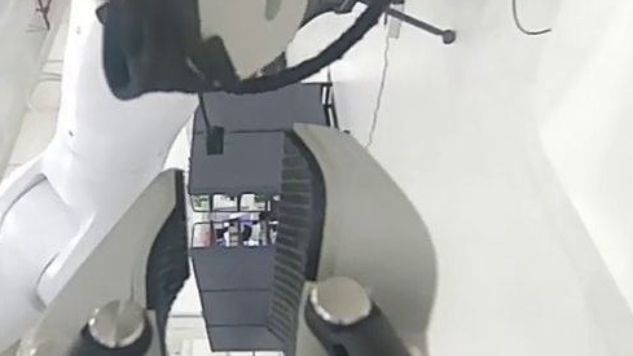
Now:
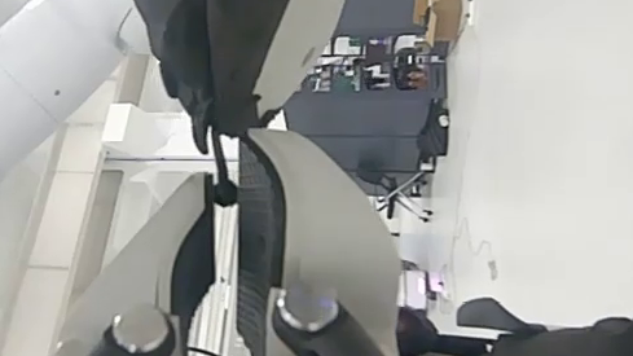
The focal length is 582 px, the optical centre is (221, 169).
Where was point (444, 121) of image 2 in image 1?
hidden
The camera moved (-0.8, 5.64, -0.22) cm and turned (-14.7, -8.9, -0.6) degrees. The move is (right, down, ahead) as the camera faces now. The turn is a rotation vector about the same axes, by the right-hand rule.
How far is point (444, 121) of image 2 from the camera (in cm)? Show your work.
Same point in image 1: hidden, so can't triangulate
Estimated depth ≈ 459.0 cm
